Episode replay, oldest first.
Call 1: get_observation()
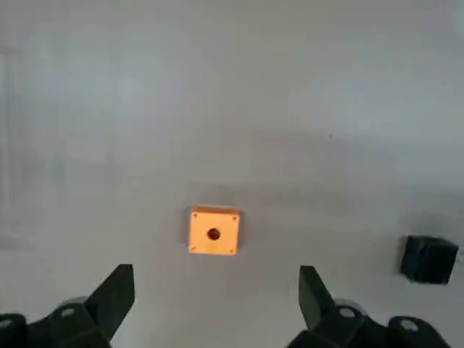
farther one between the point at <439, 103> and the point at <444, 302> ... The point at <444, 302>
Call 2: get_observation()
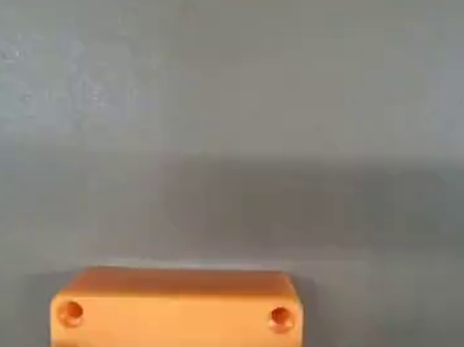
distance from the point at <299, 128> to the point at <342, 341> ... 8 cm
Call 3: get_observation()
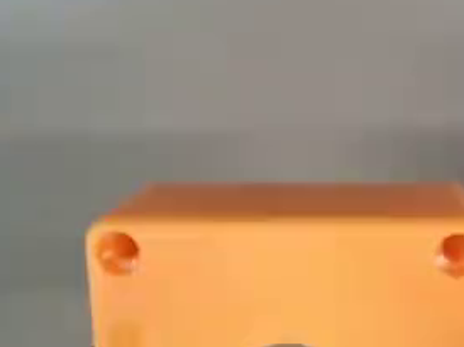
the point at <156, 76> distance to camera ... 32 cm
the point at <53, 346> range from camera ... 36 cm
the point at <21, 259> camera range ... 35 cm
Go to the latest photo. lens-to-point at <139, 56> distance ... 32 cm
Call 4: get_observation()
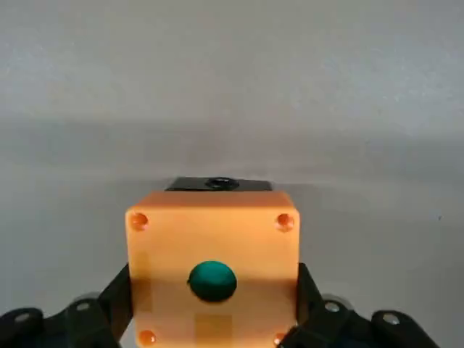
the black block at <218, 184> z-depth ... 19 cm
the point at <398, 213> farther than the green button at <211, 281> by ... 7 cm
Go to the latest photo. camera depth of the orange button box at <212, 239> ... 13 cm
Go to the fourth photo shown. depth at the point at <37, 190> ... 20 cm
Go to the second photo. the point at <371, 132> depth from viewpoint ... 18 cm
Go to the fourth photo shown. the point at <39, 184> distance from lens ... 20 cm
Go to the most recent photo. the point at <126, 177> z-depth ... 20 cm
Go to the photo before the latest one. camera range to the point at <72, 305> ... 35 cm
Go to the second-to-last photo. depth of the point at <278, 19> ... 31 cm
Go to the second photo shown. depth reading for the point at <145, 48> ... 18 cm
